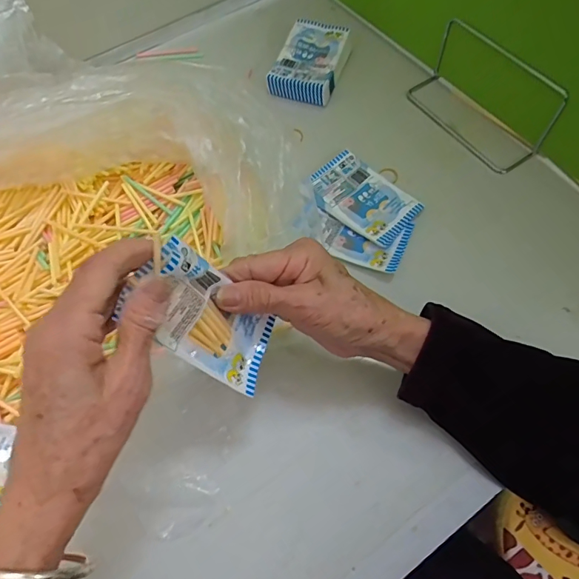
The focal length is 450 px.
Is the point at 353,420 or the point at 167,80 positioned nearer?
the point at 353,420

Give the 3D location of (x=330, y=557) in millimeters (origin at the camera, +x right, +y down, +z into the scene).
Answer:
(29, 188, 313)

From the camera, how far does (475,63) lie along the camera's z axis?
0.459 meters

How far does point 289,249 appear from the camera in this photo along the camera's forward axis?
0.289 meters

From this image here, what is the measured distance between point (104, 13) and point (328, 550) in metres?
0.635

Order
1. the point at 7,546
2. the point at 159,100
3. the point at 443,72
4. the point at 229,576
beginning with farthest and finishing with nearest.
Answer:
1. the point at 443,72
2. the point at 159,100
3. the point at 229,576
4. the point at 7,546

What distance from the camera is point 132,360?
21.6cm

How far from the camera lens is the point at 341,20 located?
555 mm

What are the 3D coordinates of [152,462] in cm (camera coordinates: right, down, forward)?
(-10.4, 13.1, 33.7)

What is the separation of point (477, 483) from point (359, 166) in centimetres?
30.3

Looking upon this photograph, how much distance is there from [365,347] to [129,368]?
0.150 meters

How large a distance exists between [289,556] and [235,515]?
0.047m

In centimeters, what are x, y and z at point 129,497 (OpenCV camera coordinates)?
(-11.8, 15.3, 32.7)

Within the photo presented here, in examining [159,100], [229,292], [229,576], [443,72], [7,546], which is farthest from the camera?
[443,72]

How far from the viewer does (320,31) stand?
51.7 cm

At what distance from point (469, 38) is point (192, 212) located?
334 millimetres

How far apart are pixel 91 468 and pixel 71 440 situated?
0.051 feet

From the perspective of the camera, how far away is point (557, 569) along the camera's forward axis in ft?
1.961

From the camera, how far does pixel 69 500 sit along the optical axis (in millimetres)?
194

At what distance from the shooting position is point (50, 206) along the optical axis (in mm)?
417

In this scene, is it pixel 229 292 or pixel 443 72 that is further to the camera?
pixel 443 72

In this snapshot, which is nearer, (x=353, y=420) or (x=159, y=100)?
(x=353, y=420)

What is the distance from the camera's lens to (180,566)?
12.32 inches
